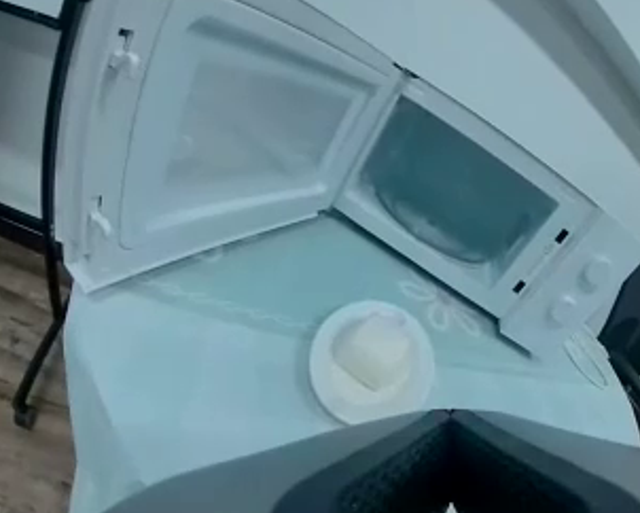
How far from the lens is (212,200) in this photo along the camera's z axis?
32.7cm

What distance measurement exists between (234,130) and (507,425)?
0.293 meters

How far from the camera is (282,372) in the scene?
283 millimetres

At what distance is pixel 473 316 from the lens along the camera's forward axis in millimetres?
465

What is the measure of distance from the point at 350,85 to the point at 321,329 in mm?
269

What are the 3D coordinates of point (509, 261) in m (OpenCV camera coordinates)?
(0.288, 0.009, 0.434)

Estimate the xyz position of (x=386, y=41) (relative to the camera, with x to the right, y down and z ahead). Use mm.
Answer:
(132, -556, 733)

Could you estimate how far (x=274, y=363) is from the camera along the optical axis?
0.287 m

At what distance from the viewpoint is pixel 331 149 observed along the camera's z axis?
42.3cm

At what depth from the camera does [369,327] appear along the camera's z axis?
304 mm

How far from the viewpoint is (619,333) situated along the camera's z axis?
0.926 meters

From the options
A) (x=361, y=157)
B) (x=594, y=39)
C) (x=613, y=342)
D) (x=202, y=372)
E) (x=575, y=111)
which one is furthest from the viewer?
(x=613, y=342)

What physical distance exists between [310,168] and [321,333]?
0.711 ft

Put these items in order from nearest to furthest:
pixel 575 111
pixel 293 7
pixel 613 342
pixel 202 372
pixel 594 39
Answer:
pixel 293 7
pixel 202 372
pixel 594 39
pixel 575 111
pixel 613 342

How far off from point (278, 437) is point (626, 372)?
132.2 cm

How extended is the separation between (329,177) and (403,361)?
0.917ft

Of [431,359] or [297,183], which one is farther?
[297,183]

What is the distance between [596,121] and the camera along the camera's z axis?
0.797 meters

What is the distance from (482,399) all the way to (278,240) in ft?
1.062

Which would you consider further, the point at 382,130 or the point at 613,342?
the point at 613,342

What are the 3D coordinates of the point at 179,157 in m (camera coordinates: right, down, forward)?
(-0.113, -0.075, 0.259)

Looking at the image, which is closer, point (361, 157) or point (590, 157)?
point (361, 157)

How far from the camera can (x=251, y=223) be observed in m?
0.387
